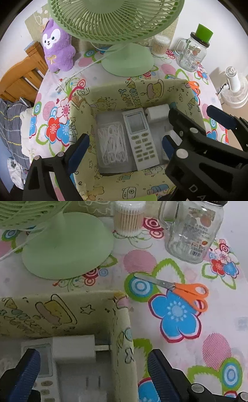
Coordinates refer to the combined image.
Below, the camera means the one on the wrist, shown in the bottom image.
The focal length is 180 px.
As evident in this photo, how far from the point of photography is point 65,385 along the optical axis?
0.626 feet

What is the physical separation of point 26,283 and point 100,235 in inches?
6.09

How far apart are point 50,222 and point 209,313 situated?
0.286 m

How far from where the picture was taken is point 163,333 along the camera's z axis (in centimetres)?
24.2

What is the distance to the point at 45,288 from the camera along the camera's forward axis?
267 mm

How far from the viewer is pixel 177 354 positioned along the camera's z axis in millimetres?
228

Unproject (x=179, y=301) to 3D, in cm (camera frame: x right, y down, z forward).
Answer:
(8.5, 0.0, 27.0)

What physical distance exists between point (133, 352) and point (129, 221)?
0.251 metres

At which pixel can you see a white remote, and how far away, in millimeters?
(47, 397), 163 millimeters

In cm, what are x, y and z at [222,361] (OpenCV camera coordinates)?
(14.7, 8.4, 22.6)

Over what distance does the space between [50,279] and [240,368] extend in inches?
13.11

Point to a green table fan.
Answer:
(65, 250)

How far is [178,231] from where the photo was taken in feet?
0.882

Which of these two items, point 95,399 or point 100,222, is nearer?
point 95,399

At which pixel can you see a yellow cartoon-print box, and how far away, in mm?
(125, 368), 125 mm

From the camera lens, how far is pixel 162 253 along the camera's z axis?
1.042 ft

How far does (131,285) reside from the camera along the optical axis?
0.277 metres

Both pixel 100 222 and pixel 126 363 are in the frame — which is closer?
pixel 126 363

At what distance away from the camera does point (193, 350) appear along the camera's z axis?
0.761ft

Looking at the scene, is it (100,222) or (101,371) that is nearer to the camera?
(101,371)

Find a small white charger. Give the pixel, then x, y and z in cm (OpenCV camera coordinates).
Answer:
(74, 347), at (-5.1, 4.8, 17.8)
